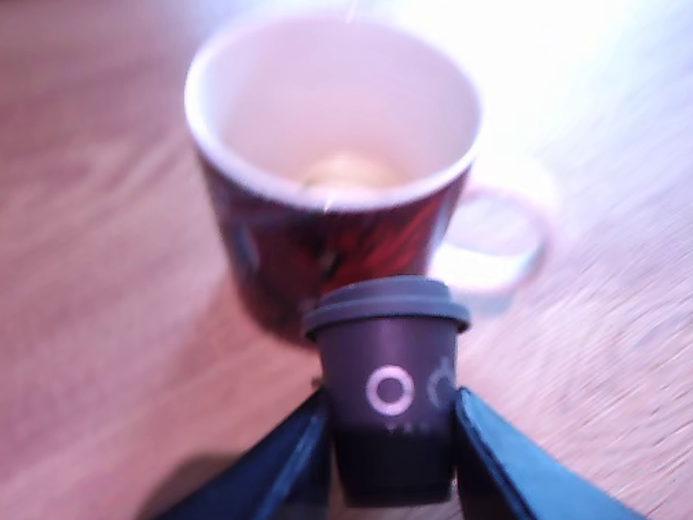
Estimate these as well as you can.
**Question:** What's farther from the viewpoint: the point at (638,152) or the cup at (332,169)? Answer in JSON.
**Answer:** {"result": "point at (638,152)"}

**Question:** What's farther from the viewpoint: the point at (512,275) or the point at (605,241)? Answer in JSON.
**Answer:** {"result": "point at (605,241)"}

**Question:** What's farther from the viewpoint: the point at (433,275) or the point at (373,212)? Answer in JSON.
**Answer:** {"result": "point at (433,275)"}

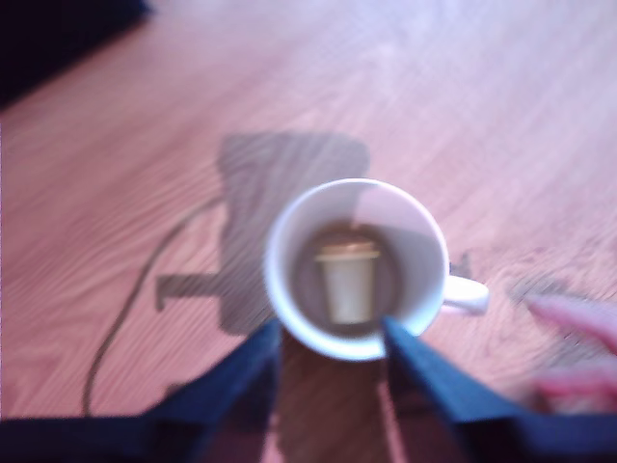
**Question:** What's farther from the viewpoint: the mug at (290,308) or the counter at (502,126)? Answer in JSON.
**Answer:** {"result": "counter"}

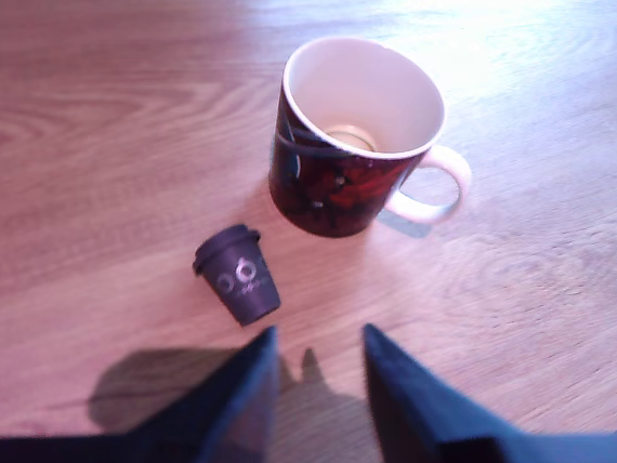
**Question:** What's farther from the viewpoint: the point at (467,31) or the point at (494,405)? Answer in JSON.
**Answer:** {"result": "point at (467,31)"}

